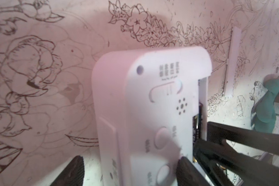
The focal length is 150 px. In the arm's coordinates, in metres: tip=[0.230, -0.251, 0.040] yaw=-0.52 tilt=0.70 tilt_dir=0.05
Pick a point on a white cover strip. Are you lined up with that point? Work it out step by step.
White cover strip: at (232, 53)
Going straight down, the gripper lands at: (131, 165)
Offset right in the picture ≈ 0.199 m
Offset up in the picture ≈ 0.073 m
Picture right, in the arm's axes = (cos(yaw), sin(yaw)) = (cos(-0.52), sin(-0.52)) = (0.868, -0.497)
Picture up, in the arm's axes = (-sin(yaw), cos(yaw)) = (0.497, 0.868)
Move = offset right × picture right + offset up × picture up = 0.199 × (0.868, -0.497) + 0.073 × (0.497, 0.868) = (0.209, -0.036) m
Target = tip + move = (0.230, -0.251) + (0.209, -0.036) = (0.439, -0.287) m
Length of the move = √(0.209² + (-0.036)²) = 0.212 m
Lined up (within 0.02 m)? 0.212 ≥ 0.02, so no
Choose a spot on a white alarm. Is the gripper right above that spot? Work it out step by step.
White alarm: at (155, 99)
Going straight down, the gripper lands at: (131, 165)
Offset right in the picture ≈ 0.003 m
Offset up in the picture ≈ 0.042 m
Picture right, in the arm's axes = (cos(yaw), sin(yaw)) = (cos(-0.52), sin(-0.52)) = (0.868, -0.497)
Picture up, in the arm's axes = (-sin(yaw), cos(yaw)) = (0.497, 0.868)
Move = offset right × picture right + offset up × picture up = 0.003 × (0.868, -0.497) + 0.042 × (0.497, 0.868) = (0.023, 0.035) m
Target = tip + move = (0.230, -0.251) + (0.023, 0.035) = (0.253, -0.216) m
Length of the move = √(0.023² + 0.035²) = 0.042 m
Lined up (within 0.02 m)? 0.042 ≥ 0.02, so no
